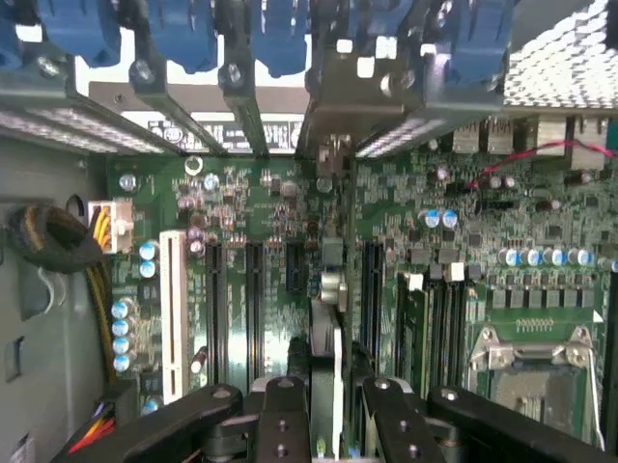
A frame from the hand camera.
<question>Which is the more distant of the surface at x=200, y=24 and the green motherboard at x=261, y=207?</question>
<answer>green motherboard at x=261, y=207</answer>
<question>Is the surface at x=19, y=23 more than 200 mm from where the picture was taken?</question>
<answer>no</answer>
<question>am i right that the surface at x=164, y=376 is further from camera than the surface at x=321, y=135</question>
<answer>yes</answer>
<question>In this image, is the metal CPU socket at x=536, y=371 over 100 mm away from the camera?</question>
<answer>yes</answer>
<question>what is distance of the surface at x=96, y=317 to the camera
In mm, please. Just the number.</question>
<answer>191</answer>
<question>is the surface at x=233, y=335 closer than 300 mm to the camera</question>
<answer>yes</answer>
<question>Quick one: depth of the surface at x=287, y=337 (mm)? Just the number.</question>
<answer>203</answer>
